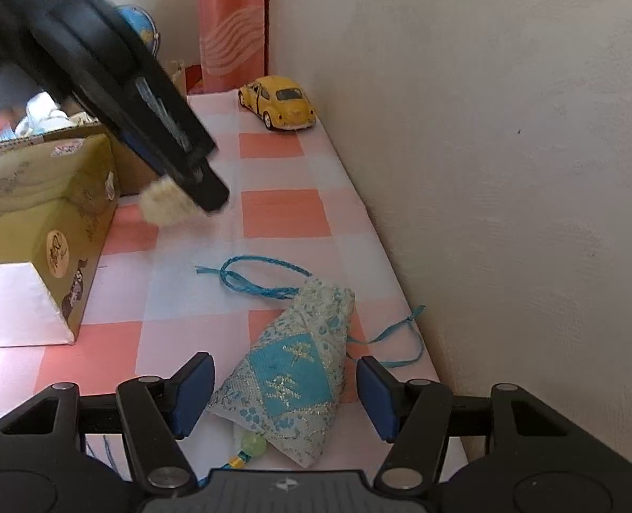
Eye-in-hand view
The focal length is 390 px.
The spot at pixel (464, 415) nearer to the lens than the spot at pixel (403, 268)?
yep
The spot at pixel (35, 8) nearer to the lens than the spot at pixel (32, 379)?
yep
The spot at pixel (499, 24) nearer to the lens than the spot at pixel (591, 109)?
nope
